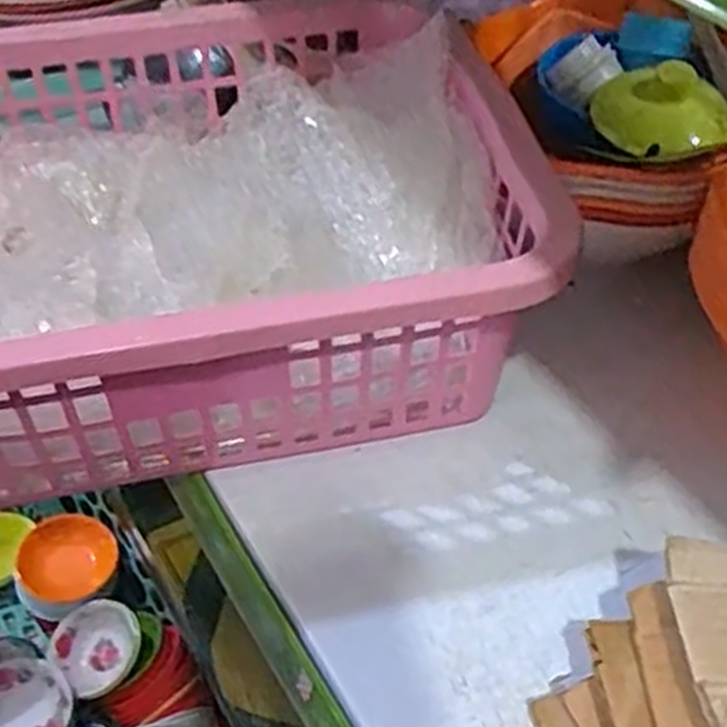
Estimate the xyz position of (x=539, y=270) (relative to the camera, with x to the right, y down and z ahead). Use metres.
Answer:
(0.086, -0.044, 0.473)

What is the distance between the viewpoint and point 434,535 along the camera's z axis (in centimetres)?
52.9

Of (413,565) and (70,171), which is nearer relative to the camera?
(413,565)

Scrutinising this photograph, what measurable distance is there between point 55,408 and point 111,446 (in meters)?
0.050

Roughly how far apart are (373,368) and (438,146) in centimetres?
16.7

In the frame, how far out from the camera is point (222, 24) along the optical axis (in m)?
0.656

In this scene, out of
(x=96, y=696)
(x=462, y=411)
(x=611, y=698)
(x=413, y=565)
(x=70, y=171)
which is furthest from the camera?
(x=96, y=696)

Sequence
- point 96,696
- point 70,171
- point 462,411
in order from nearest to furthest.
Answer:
1. point 462,411
2. point 70,171
3. point 96,696

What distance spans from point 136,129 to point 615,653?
0.474m

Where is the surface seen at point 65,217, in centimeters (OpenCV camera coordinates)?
(-17.1, -8.3, 56.2)

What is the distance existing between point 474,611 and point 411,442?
0.393 feet

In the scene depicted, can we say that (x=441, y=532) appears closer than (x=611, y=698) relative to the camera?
No

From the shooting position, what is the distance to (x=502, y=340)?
541 millimetres

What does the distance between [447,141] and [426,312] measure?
6.87 inches

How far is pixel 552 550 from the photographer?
0.528 metres

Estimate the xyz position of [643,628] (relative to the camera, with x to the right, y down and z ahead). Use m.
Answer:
(0.126, 0.119, 0.418)

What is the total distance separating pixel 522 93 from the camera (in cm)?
69.5

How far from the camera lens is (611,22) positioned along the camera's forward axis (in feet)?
2.308

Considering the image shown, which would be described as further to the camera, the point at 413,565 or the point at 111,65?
the point at 111,65

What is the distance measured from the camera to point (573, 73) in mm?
675

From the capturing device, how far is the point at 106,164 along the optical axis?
0.641 m

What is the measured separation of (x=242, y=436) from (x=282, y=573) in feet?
0.265

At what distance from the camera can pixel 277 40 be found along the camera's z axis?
68.6cm
